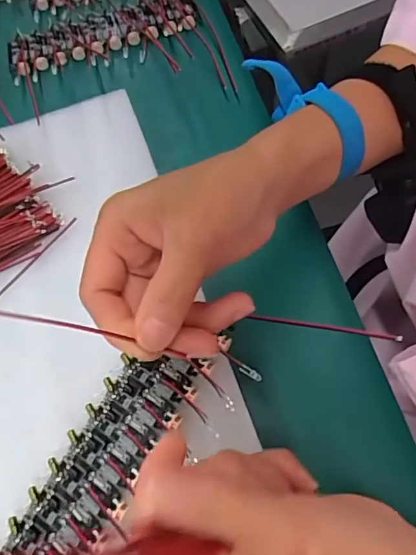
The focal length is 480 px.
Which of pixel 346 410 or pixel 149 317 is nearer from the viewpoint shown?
pixel 149 317

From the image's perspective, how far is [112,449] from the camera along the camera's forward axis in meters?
0.251

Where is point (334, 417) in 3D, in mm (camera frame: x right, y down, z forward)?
(65, 72, 268)

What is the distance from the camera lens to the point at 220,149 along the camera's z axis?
350mm

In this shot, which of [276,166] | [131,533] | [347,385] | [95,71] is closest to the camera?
[131,533]

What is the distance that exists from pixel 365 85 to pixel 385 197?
0.066m

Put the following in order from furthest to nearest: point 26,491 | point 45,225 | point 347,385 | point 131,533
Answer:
point 45,225 > point 347,385 > point 26,491 > point 131,533

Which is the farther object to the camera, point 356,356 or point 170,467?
point 356,356

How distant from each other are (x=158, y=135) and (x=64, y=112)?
0.074m

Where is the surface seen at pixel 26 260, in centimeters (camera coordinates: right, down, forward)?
(-11.5, -1.1, 29.9)

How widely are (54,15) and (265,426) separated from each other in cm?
37.2

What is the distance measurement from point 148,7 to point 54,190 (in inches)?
7.70

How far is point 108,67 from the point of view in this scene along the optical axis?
36.9 centimetres

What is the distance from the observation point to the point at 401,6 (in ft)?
0.981

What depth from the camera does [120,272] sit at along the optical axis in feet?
0.658

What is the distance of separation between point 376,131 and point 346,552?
0.677ft

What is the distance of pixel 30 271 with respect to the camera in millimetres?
296

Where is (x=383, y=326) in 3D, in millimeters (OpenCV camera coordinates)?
(132, 35, 384)

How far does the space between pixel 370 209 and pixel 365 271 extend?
3.50 inches

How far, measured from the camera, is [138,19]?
1.270 ft

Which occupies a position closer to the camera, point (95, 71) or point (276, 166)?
point (276, 166)

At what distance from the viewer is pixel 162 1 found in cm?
39.1

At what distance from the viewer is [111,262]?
0.198m
